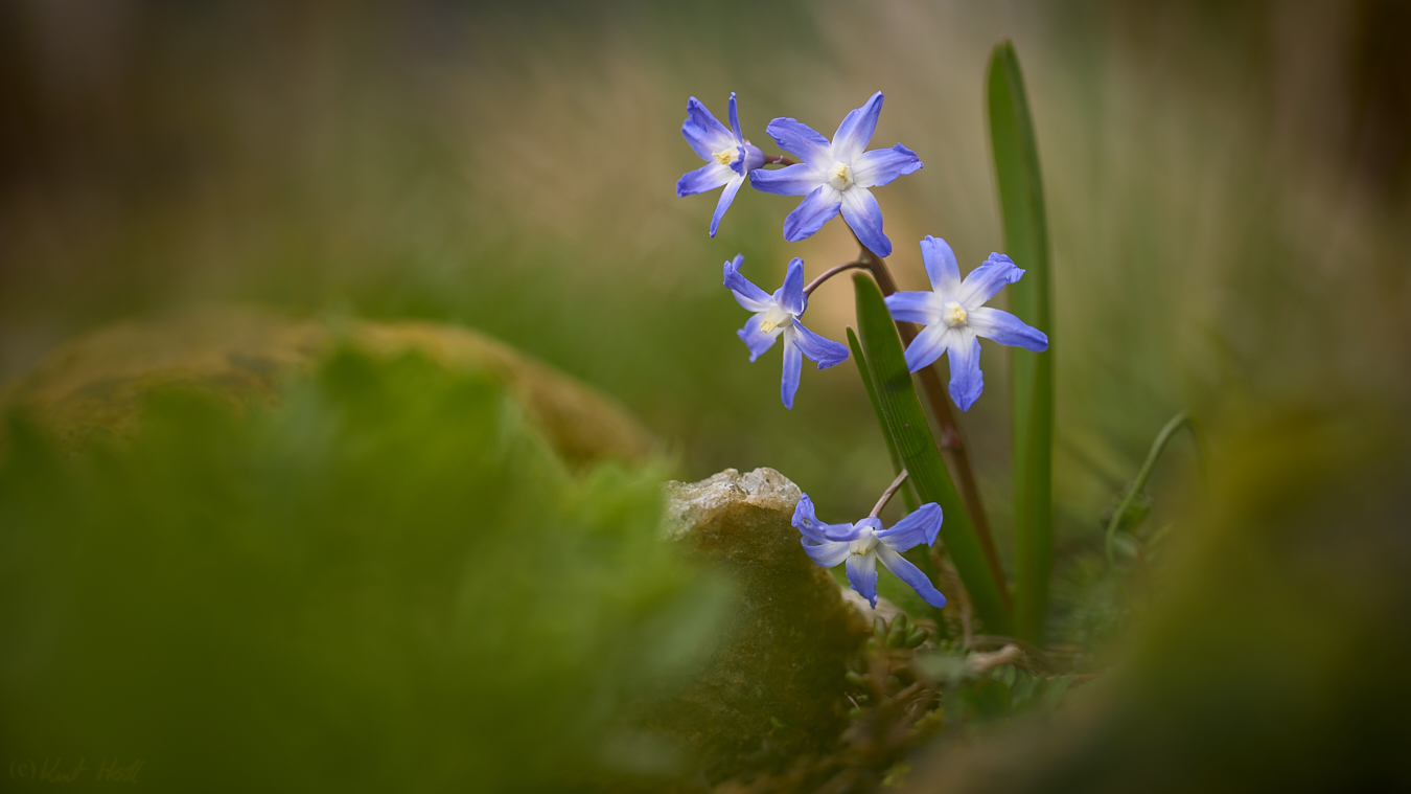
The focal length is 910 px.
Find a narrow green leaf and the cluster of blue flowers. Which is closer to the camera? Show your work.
Narrow green leaf: at (1036, 315), depth ≈ 17.5 cm
Cluster of blue flowers: at (782, 309), depth ≈ 14.3 cm
Comparison: 14.3 < 17.5
Answer: cluster of blue flowers
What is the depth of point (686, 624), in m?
0.098
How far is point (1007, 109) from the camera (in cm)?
17.7
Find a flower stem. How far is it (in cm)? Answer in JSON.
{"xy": [947, 430], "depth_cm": 16.8}
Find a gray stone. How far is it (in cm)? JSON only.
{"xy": [765, 631], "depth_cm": 15.0}
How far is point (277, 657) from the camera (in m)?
0.087
